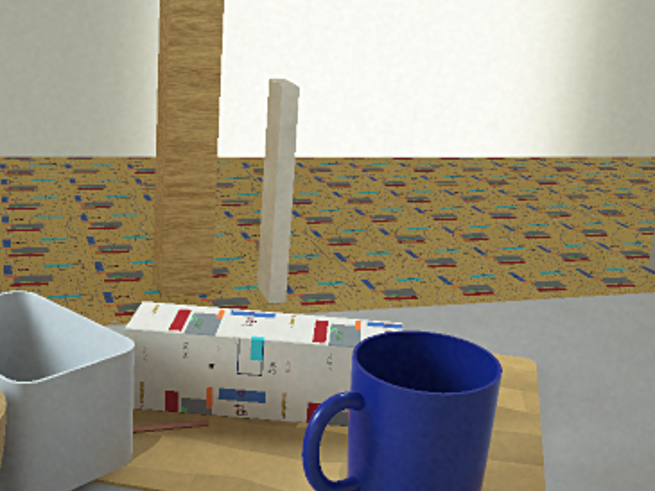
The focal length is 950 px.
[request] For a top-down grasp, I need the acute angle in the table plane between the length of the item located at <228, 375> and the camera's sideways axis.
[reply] 3 deg.
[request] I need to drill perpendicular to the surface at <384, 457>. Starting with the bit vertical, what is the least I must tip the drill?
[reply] 88 deg.
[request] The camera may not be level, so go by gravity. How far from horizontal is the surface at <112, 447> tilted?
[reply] 90 deg.
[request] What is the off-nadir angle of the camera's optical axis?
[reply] 72 deg.
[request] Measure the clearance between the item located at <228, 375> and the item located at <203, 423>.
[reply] 12 mm.
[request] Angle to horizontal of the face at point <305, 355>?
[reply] 90 deg.
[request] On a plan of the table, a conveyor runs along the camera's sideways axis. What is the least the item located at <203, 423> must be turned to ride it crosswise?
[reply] 70 deg.
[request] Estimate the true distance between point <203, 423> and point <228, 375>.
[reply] 37 mm.
